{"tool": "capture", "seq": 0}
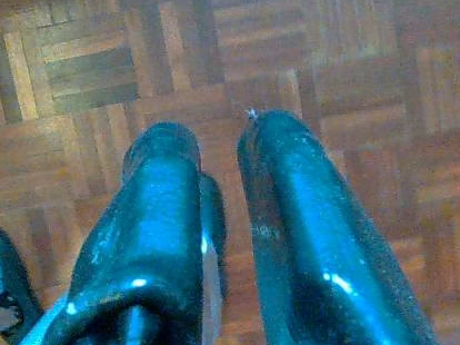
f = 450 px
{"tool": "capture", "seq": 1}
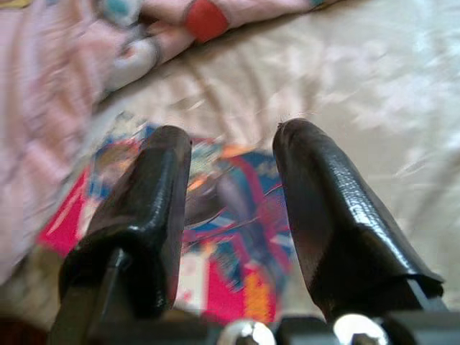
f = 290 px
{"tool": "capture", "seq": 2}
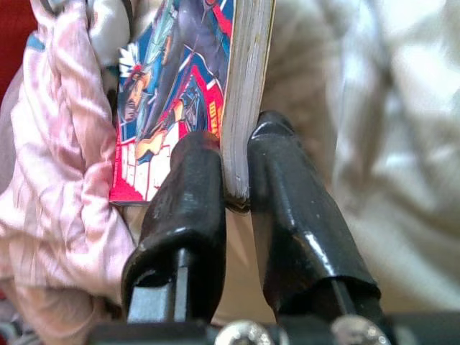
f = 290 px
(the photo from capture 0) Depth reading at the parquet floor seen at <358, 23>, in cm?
~67.2 cm
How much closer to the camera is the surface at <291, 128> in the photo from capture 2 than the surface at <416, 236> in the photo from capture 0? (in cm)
61.9 cm
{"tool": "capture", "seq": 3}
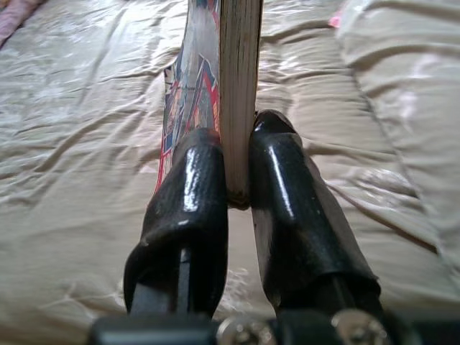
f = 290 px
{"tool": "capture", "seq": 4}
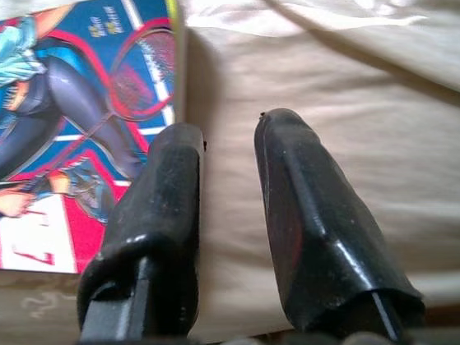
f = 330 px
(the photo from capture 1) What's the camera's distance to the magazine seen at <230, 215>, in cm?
~25.4 cm
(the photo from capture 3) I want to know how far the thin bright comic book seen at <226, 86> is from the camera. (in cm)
~7.9 cm
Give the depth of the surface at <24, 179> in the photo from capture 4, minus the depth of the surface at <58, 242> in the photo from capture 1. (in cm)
-6.7 cm
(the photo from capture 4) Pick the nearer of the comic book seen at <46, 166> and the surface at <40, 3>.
The comic book seen at <46, 166>
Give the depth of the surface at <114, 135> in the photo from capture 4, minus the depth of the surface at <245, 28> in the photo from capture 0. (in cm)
-49.2 cm
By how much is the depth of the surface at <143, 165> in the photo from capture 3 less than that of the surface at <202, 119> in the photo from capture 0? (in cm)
19.4 cm
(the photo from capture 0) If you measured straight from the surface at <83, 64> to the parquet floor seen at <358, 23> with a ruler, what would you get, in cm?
~41.2 cm
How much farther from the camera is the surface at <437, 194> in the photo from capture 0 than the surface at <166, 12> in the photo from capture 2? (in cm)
49.6 cm
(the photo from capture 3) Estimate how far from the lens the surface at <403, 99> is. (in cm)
~38.2 cm
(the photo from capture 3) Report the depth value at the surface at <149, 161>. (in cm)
~48.2 cm
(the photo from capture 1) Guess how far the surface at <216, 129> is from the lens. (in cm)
~31.7 cm
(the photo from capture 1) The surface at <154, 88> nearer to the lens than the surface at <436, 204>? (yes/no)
No
